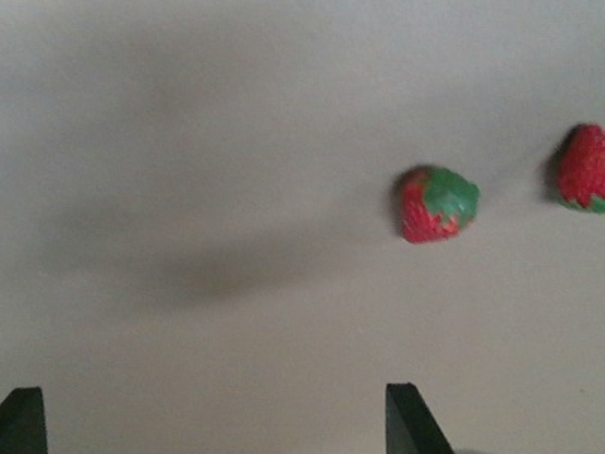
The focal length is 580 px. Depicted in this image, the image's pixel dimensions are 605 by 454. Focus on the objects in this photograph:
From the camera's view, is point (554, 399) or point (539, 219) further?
point (554, 399)

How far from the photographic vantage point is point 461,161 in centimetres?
26.5

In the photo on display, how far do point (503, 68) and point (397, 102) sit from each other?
47 millimetres

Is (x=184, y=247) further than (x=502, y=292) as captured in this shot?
No

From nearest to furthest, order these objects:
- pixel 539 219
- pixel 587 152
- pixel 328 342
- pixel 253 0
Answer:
1. pixel 253 0
2. pixel 587 152
3. pixel 539 219
4. pixel 328 342

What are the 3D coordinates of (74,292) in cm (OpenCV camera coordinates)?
(-11.2, 3.2, 28.0)

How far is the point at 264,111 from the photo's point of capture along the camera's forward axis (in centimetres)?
24.8

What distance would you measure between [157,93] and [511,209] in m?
0.17

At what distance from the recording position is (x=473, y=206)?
253mm

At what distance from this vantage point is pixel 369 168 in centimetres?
26.4

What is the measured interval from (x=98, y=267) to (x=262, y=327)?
0.284 ft

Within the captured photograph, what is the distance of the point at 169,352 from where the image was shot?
0.30 metres

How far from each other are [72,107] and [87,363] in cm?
13.5

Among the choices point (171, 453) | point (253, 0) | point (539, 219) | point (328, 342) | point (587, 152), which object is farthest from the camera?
point (171, 453)

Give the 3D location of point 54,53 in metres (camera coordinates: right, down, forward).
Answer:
(-0.104, -0.073, 0.231)

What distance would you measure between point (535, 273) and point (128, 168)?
201 mm

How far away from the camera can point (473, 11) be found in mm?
237

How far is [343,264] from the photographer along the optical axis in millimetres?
284

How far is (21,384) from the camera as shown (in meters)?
0.30

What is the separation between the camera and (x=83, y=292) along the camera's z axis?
28.0 cm

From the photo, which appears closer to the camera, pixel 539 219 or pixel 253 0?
pixel 253 0

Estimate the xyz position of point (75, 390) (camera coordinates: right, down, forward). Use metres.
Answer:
(-0.120, 0.086, 0.304)

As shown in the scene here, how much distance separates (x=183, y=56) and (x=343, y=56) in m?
0.07
